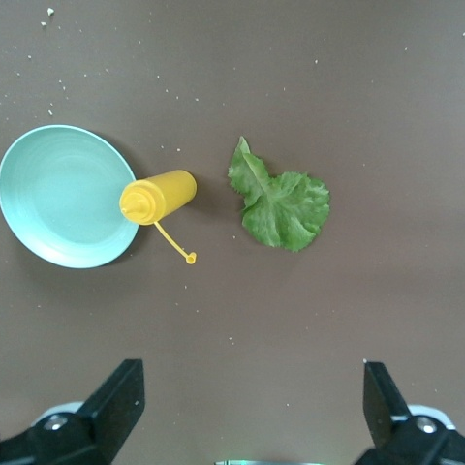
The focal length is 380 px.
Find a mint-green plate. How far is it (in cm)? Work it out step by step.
Pixel: (58, 200)
Edges: (62, 125), (71, 267)
Size in the image = sqrt((71 - 62)^2 + (267 - 125)^2) = 142 px
Physical size: about 19.8 cm
Distance from the camera = focal length * physical size / size in the image = 380 * 19.8 / 142 = 53.0 cm
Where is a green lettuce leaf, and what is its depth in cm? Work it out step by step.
Pixel: (281, 203)
Edges: (228, 177), (321, 228)
Size in the image = sqrt((321 - 228)^2 + (228 - 177)^2) = 106 px
Physical size: about 14.9 cm
Distance from the camera = focal length * physical size / size in the image = 380 * 14.9 / 106 = 53.4 cm
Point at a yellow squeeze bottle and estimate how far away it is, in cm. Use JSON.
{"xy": [159, 198], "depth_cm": 39.0}
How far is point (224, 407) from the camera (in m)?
0.624
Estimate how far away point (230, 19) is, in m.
0.468
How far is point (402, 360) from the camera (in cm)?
59.1
